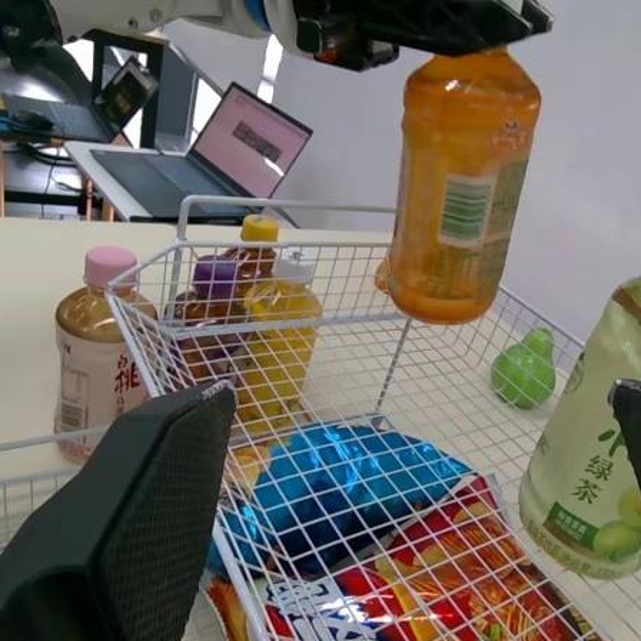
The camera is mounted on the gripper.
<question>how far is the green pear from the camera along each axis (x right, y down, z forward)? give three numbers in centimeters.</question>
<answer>14.7, 3.5, 60.1</answer>
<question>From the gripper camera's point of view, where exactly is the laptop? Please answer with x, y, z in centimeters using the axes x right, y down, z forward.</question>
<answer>-28.7, -43.0, 118.0</answer>
